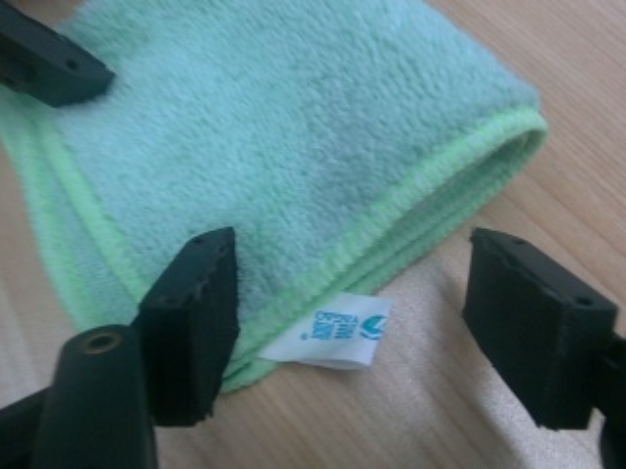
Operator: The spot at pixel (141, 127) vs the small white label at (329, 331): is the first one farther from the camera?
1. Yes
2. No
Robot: 1.
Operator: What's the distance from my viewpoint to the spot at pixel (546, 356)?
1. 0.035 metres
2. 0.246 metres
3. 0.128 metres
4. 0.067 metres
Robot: 4.
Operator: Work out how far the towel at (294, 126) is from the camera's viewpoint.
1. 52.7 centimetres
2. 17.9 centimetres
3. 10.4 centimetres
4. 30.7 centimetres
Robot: 3.
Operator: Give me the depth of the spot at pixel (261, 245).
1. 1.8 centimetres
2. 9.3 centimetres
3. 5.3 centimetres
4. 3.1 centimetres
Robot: 2.
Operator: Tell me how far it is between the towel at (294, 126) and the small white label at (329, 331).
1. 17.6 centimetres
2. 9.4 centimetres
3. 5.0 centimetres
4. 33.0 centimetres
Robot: 3.
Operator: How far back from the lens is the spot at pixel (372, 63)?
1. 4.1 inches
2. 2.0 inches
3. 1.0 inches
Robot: 1.
